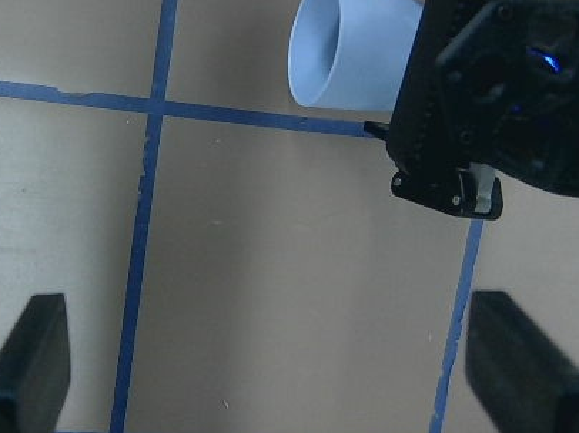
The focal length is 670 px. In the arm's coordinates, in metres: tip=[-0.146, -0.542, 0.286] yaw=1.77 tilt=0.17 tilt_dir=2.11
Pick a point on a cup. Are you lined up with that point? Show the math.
Cup: pixel (348, 42)
Where the gripper would land: (175, 142)
Error right in the picture ≈ 0.091 m
Error up in the picture ≈ 0.063 m
Picture right, in the arm's axes = (cos(yaw), sin(yaw)) = (cos(1.77), sin(1.77)) = (-0.198, 0.980)
Picture up, in the arm's axes = (-sin(yaw), cos(yaw)) = (-0.980, -0.198)
Move = error right · picture right + error up · picture up = 0.091 · (-0.198, 0.980) + 0.063 · (-0.980, -0.198) = (-0.080, 0.077) m
New position = tip + move = (-0.146, -0.542) + (-0.080, 0.077) = (-0.226, -0.465) m
Length of the move = √((-0.080)² + 0.077²) = 0.111 m
Lined up (within 0.02 m)? 0.111 ≥ 0.02, so no
